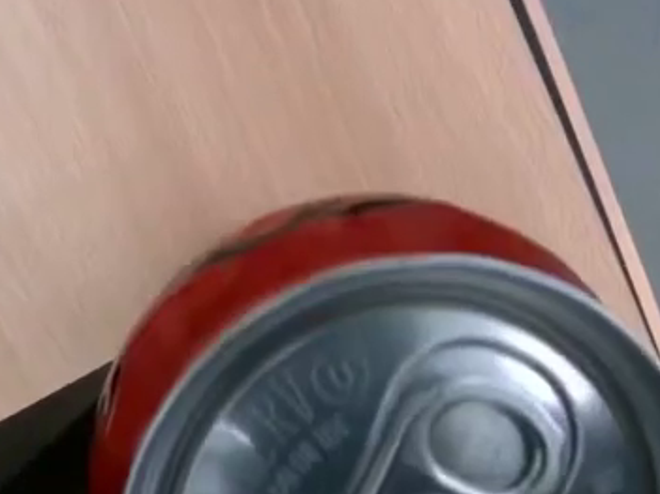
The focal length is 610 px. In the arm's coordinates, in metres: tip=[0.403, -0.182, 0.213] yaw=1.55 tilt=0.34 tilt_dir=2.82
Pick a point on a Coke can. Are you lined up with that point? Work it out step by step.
Coke can: pixel (399, 438)
Where the gripper would land: (333, 378)
Error right in the picture ≈ -0.002 m
Error up in the picture ≈ 0.003 m
Picture right, in the arm's axes = (cos(yaw), sin(yaw)) = (cos(1.55), sin(1.55)) = (0.021, 1.000)
Picture up, in the arm's axes = (-sin(yaw), cos(yaw)) = (-1.000, 0.021)
Move = error right · picture right + error up · picture up = -0.002 · (0.021, 1.000) + 0.003 · (-1.000, 0.021) = (-0.003, -0.002) m
Target = tip + move = (0.403, -0.182) + (-0.003, -0.002) = (0.400, -0.184) m
Distance to move = √((-0.003)² + (-0.002)²) = 0.004 m
Lined up (within 0.02 m)? 0.004 < 0.02, so yes
